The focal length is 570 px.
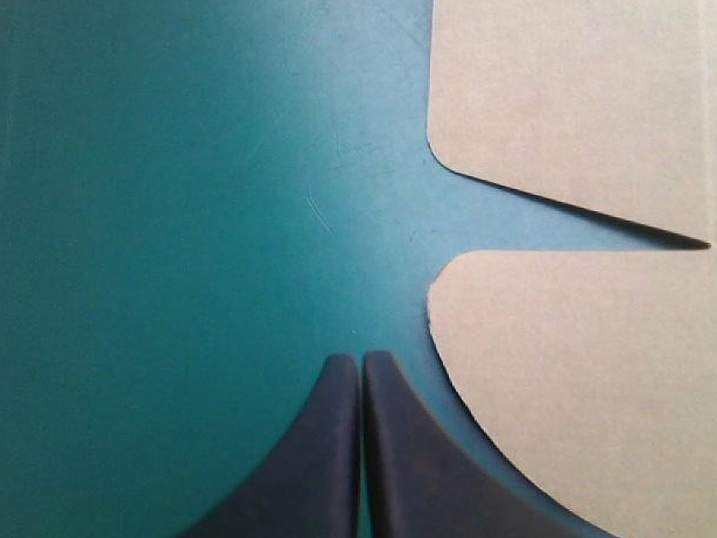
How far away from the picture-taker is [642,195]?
0.20m

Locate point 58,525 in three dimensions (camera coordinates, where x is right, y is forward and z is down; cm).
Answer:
(-10.3, 20.4, 8.8)

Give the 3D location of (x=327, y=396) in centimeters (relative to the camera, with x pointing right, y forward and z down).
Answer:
(-0.5, 9.7, 2.1)

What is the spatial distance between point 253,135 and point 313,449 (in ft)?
0.56

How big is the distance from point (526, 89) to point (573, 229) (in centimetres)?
5.6

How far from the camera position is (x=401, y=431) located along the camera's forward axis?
0.09 meters

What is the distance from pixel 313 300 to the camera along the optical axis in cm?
20.9

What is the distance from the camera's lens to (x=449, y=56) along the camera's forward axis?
0.22 m

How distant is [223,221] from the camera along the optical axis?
0.22 m

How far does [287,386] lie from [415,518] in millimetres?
143

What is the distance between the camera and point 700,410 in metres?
0.18

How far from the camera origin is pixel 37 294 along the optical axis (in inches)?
8.89

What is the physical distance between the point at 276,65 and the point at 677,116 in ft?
0.50

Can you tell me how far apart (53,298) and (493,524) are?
0.21m

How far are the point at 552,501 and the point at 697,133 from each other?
13.4 cm

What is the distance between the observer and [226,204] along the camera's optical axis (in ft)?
0.73

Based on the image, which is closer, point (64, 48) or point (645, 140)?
point (645, 140)

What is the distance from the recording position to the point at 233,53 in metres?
0.24

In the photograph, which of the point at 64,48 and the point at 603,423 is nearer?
the point at 603,423

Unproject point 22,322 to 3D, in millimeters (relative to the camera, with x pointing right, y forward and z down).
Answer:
(-129, 224, 21)
